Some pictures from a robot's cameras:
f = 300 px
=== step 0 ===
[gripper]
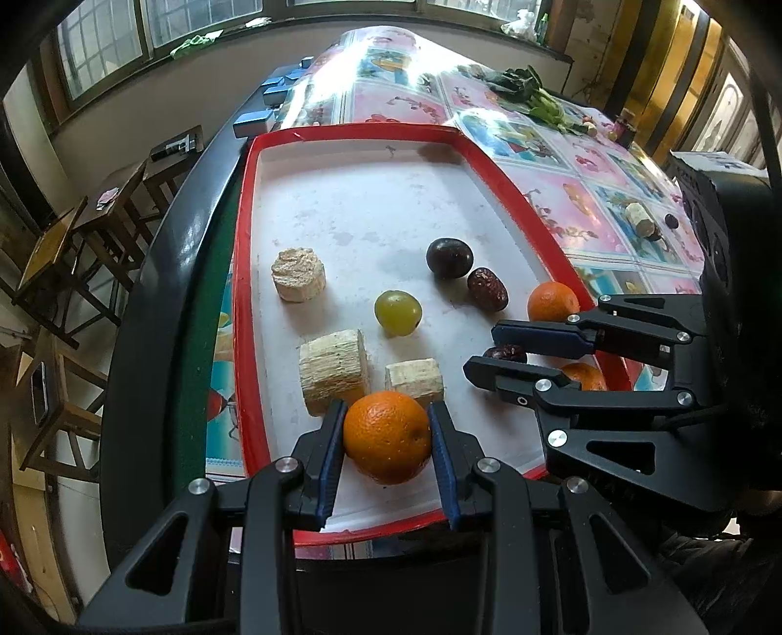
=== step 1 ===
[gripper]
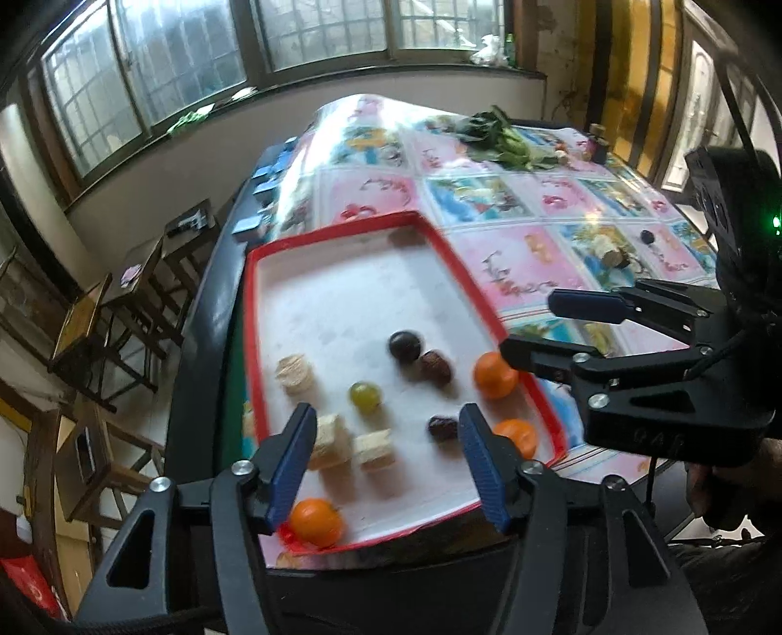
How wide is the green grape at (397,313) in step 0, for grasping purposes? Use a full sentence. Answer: For the green grape at (397,313) in step 0, the width is 2.4 cm.
